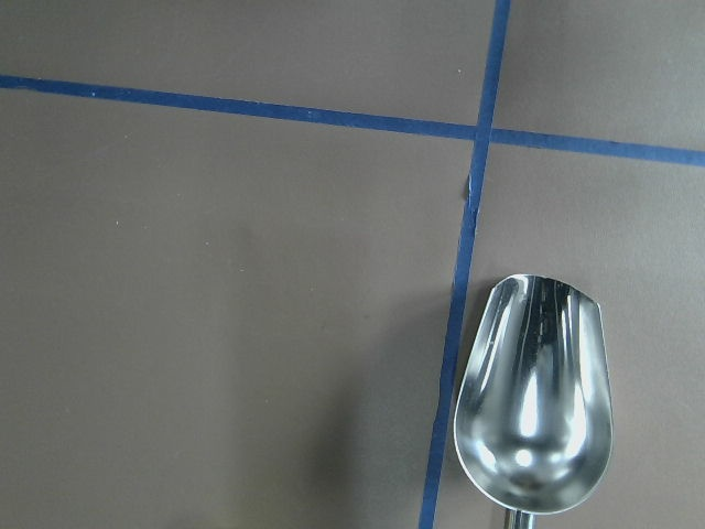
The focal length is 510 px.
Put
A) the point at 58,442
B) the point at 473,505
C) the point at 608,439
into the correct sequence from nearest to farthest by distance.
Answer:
the point at 608,439 → the point at 473,505 → the point at 58,442

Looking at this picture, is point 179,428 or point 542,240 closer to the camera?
point 542,240

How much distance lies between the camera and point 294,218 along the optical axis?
36.7 cm

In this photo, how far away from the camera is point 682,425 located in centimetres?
34.7

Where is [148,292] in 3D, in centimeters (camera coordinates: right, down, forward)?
(-15.3, 2.2, 38.0)

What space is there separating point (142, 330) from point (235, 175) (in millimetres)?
135

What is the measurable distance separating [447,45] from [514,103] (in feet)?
0.200

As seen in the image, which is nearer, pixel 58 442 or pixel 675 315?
pixel 675 315

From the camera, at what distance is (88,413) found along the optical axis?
1.272 feet

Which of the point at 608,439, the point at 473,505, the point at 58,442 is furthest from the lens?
the point at 58,442

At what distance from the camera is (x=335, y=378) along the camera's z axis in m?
0.368

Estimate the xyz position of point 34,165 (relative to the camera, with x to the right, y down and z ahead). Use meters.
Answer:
(-0.242, -0.074, 0.385)

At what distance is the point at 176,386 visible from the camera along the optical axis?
1.247 feet

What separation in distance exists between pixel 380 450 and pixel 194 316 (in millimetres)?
167

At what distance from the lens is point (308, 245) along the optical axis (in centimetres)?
36.6

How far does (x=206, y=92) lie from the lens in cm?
37.0

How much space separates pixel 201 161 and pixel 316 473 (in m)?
0.243

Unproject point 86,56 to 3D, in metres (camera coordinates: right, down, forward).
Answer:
(-0.199, -0.153, 0.378)

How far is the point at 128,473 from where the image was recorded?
1.268ft

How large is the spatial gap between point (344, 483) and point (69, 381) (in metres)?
0.222

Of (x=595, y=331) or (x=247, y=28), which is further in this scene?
(x=247, y=28)

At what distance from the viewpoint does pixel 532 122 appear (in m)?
0.348

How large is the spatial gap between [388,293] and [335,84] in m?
0.153
